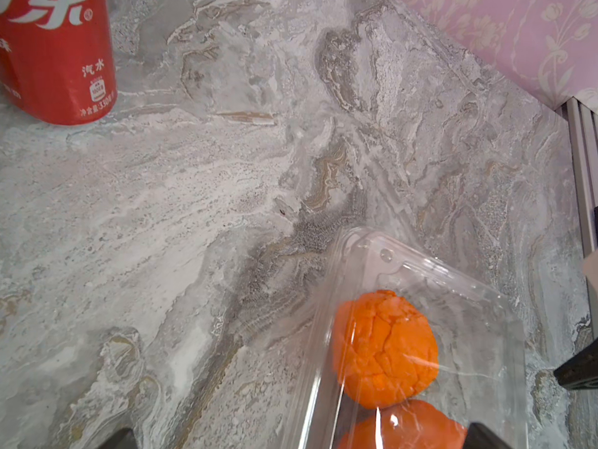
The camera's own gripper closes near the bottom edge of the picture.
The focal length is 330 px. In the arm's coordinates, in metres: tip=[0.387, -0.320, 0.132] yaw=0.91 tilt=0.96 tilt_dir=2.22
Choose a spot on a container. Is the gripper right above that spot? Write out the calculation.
Container: pixel (34, 5)
Spot straight below the gripper: (233, 430)
Gap right in the picture ≈ -0.122 m
Gap up in the picture ≈ 0.168 m
Picture right, in the arm's axes = (cos(yaw), sin(yaw)) = (cos(0.91), sin(0.91)) = (0.614, 0.790)
Picture up, in the arm's axes = (-sin(yaw), cos(yaw)) = (-0.790, 0.614)
Move = gap right × picture right + gap up × picture up = -0.122 × (0.614, 0.790) + 0.168 × (-0.790, 0.614) = (-0.208, 0.007) m
Goal = tip + move = (0.387, -0.320) + (-0.208, 0.007) = (0.179, -0.313) m
Length of the move = √((-0.208)² + 0.007²) = 0.208 m
Lined up (within 0.02 m)? 0.208 ≥ 0.02, so no
